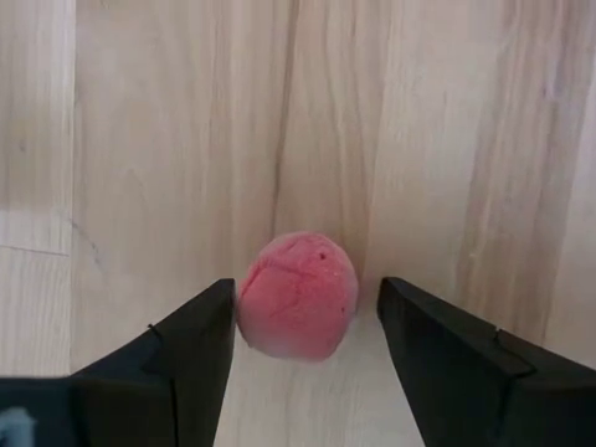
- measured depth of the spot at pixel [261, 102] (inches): 4.3
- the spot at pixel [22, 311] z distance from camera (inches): 5.1
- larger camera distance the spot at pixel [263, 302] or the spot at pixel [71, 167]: spot at pixel [71, 167]
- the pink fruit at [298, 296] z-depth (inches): 3.7
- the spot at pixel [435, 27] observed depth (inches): 4.0
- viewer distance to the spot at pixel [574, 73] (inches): 3.9
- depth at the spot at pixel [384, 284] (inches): 4.2
